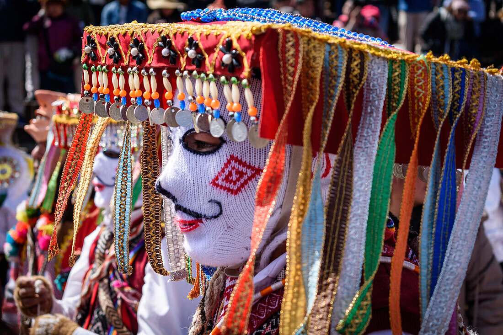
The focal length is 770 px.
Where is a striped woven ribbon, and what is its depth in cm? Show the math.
Position in the image: (377, 202)
Edges: (355, 333), (401, 61)
Apparent size = √((401 − 355)² + (333 − 61)²) = 276 px
Real size ≈ 25.7 cm
Depth = focal length × real size / apparent size = 770 × 25.7 / 276 = 71.7 cm
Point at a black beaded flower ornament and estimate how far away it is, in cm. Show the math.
Position in the image: (194, 52)
Edges: (189, 37), (199, 66)
Apparent size = √((199 − 189)² + (66 − 37)²) = 31 px
Real size ≈ 3.0 cm
Depth = focal length × real size / apparent size = 770 × 3.0 / 31 = 74.5 cm
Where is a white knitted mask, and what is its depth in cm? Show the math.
Position in the image: (217, 194)
Edges: (216, 266), (219, 85)
Apparent size = √((219 − 216)² + (266 − 85)²) = 181 px
Real size ≈ 18.5 cm
Depth = focal length × real size / apparent size = 770 × 18.5 / 181 = 78.7 cm
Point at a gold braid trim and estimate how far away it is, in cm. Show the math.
Position in the image: (302, 188)
Edges: (290, 333), (313, 41)
Apparent size = √((313 − 290)² + (333 − 41)²) = 293 px
Real size ≈ 26.0 cm
Depth = focal length × real size / apparent size = 770 × 26.0 / 293 = 68.3 cm
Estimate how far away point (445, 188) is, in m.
0.734
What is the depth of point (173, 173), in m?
0.790
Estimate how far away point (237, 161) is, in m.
0.770
